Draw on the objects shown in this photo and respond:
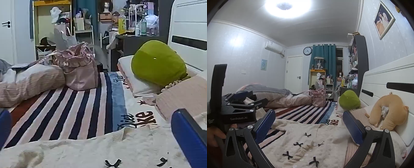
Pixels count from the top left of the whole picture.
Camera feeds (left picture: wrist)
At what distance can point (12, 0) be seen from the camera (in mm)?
2907

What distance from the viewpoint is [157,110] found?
2.798 feet

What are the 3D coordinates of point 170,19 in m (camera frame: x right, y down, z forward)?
(0.638, -0.585, 1.608)

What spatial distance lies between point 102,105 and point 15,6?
2956mm

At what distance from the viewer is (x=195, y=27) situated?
115.3 cm

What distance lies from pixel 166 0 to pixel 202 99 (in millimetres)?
1180

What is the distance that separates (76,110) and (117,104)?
0.208m

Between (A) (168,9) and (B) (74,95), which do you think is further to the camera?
(A) (168,9)

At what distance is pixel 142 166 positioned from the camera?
0.516 metres

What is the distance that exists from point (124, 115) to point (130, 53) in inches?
36.35

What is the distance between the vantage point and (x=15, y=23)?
3.035 meters

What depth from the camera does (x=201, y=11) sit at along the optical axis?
1.055 m

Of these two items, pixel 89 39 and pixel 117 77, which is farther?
pixel 89 39

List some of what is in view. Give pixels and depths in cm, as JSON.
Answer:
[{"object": "striped bedcover", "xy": [62, 112], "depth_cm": 88.8}, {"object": "pink bag", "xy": [80, 68], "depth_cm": 114.8}, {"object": "green plush", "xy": [157, 65], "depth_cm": 97.7}]

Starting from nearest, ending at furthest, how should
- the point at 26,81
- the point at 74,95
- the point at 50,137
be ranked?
the point at 50,137 → the point at 26,81 → the point at 74,95

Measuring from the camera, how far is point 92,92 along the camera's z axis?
1.139 metres

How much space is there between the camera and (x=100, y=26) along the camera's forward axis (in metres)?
3.144

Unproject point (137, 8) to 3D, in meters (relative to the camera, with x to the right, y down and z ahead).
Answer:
(0.461, -0.982, 2.316)
